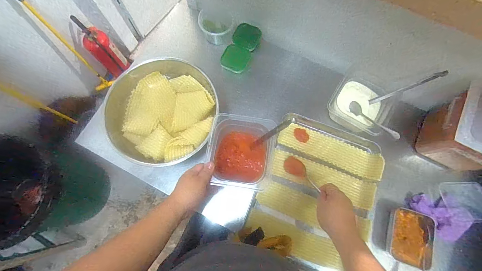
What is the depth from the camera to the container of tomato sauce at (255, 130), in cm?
60.0
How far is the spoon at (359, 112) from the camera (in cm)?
63.0
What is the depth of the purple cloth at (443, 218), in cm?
61.2
